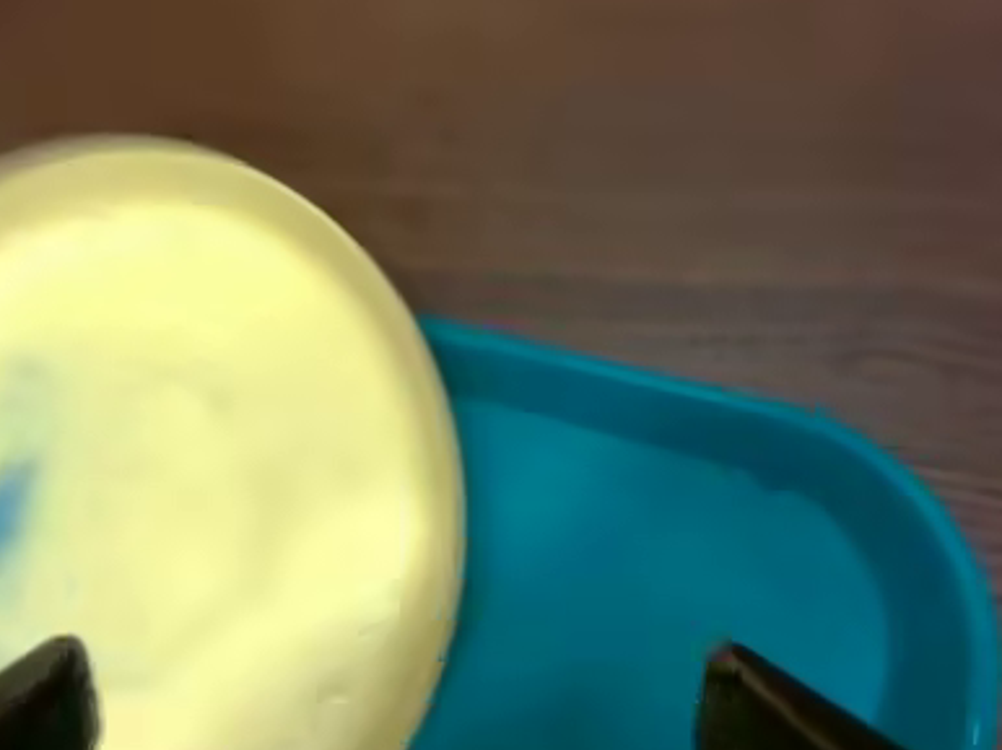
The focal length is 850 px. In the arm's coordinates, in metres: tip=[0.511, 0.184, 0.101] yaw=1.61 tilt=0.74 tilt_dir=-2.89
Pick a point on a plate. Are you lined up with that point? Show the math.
Plate: pixel (89, 486)
Going straight down, the gripper lands at: (479, 657)
Error right in the picture ~ -0.101 m
Error up in the picture ~ 0.041 m
Picture right, in the arm's axes = (cos(yaw), sin(yaw)) = (cos(1.61), sin(1.61)) = (-0.039, 0.999)
Picture up, in the arm's axes = (-sin(yaw), cos(yaw)) = (-0.999, -0.039)
Move = error right * picture right + error up * picture up = -0.101 * (-0.039, 0.999) + 0.041 * (-0.999, -0.039) = (-0.037, -0.102) m
New position = tip + move = (0.511, 0.184) + (-0.037, -0.102) = (0.474, 0.082) m
Distance to move = sqrt((-0.037)**2 + (-0.102)**2) = 0.109 m
Lined up (within 0.02 m)? 0.109 >= 0.02, so no
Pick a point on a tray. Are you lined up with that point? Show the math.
Tray: pixel (709, 561)
Going straight down, the gripper lands at: (479, 657)
Error right in the picture ~ 0.052 m
Error up in the picture ~ 0.021 m
Picture right, in the arm's axes = (cos(yaw), sin(yaw)) = (cos(1.61), sin(1.61)) = (-0.039, 0.999)
Picture up, in the arm's axes = (-sin(yaw), cos(yaw)) = (-0.999, -0.039)
Move = error right * picture right + error up * picture up = 0.052 * (-0.039, 0.999) + 0.021 * (-0.999, -0.039) = (-0.023, 0.051) m
New position = tip + move = (0.511, 0.184) + (-0.023, 0.051) = (0.488, 0.235) m
Distance to move = sqrt((-0.023)**2 + 0.051**2) = 0.056 m
Lined up (within 0.02 m)? 0.056 >= 0.02, so no
